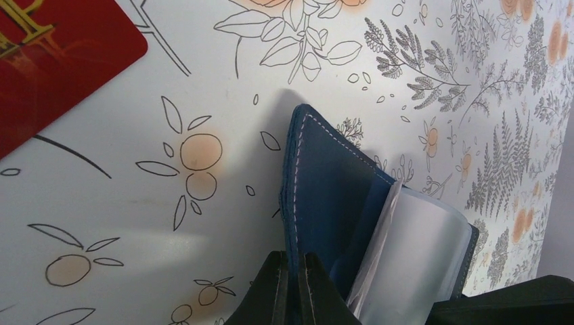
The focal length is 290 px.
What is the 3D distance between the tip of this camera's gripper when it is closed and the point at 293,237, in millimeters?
11

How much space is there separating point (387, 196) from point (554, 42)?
313 millimetres

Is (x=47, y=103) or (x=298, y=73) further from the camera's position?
(x=298, y=73)

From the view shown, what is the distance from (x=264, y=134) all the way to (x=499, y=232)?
29.6 cm

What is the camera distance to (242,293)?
0.335 feet

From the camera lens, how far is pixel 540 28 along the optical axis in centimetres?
26.2

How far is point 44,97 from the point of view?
0.06 m

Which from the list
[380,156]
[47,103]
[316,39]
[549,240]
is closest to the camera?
[47,103]

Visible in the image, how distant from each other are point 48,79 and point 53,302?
51 millimetres

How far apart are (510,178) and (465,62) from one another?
15.8 cm

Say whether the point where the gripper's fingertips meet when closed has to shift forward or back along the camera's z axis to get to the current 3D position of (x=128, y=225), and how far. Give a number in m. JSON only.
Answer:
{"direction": "back", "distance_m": 0.019}

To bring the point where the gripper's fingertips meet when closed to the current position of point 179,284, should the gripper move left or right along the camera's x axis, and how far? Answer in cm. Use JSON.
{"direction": "left", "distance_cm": 3.5}

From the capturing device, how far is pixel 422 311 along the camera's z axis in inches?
4.94

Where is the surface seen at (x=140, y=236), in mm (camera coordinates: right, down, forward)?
(-40, 20, 78)

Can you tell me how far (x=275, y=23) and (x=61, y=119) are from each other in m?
0.07

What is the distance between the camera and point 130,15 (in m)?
0.07

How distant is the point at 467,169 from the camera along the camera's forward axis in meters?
0.21

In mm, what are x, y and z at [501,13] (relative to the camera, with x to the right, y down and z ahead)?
(150, -104, 203)

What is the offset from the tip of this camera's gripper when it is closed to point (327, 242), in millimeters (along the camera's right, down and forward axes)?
(13, -3, 19)

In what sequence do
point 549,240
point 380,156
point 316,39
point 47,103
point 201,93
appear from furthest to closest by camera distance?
point 549,240 > point 380,156 > point 316,39 > point 201,93 > point 47,103

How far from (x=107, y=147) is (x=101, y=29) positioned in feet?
0.09

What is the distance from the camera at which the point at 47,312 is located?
6.8cm

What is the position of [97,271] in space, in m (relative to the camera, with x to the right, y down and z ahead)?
(-0.048, 0.028, 0.073)

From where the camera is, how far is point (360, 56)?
12.0 centimetres

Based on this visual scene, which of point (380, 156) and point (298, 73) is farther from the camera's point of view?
point (380, 156)

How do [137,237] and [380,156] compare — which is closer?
[137,237]

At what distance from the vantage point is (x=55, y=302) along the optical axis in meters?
0.07
